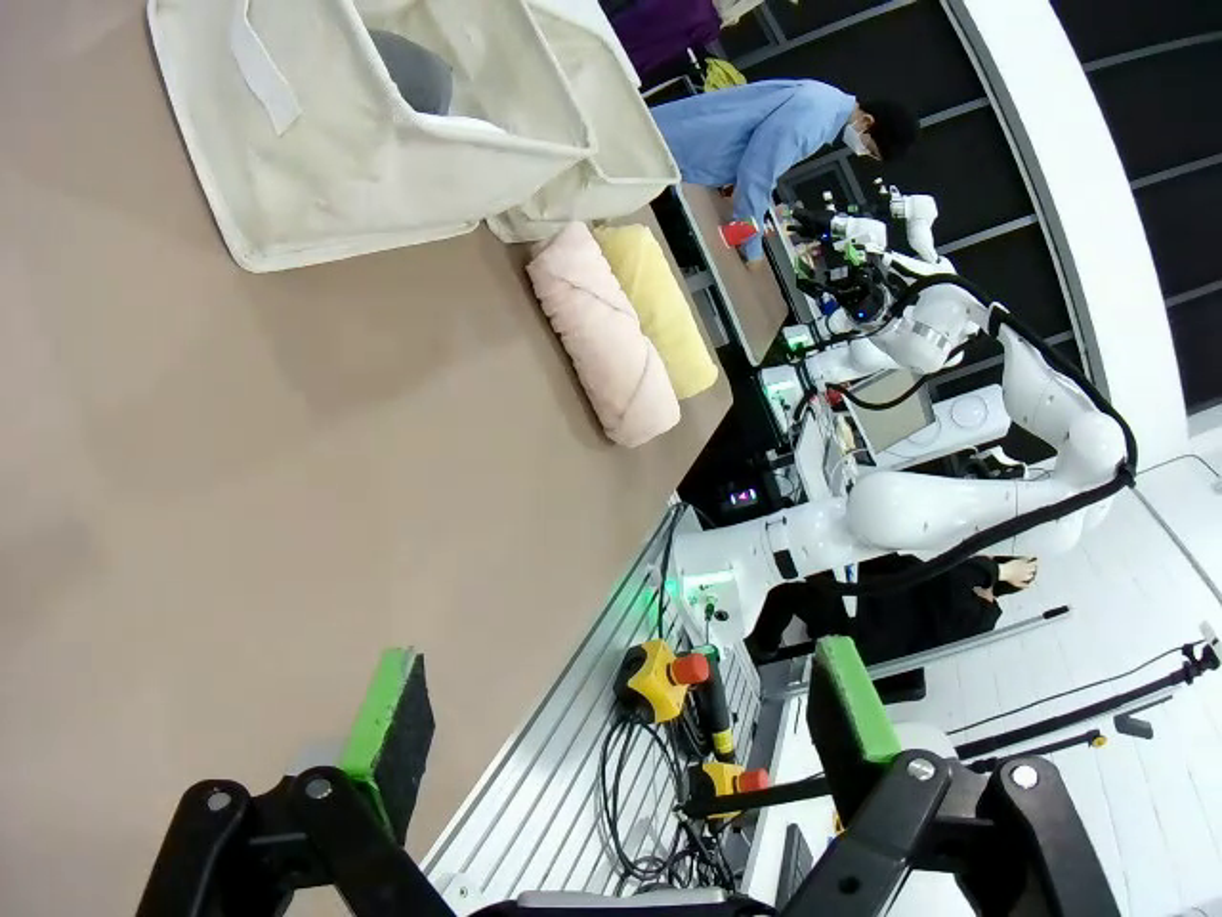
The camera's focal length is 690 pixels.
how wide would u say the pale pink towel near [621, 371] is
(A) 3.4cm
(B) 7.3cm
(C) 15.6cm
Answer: B
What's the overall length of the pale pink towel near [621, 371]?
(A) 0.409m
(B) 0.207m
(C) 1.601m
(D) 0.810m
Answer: B
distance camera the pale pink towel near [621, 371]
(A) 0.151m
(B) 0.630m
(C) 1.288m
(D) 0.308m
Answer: B
